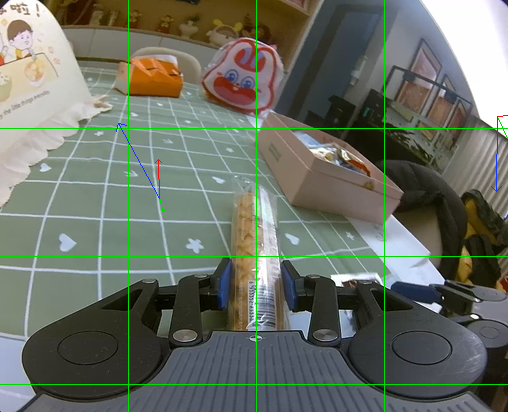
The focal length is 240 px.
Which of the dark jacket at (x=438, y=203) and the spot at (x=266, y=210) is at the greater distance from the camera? the dark jacket at (x=438, y=203)
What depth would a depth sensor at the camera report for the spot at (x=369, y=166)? 41.5 cm
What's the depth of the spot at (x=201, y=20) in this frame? 116.7 cm
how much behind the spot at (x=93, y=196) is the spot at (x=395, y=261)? 11.0 cm
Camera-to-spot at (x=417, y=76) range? 172.3 cm
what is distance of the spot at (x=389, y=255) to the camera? 28.6 cm
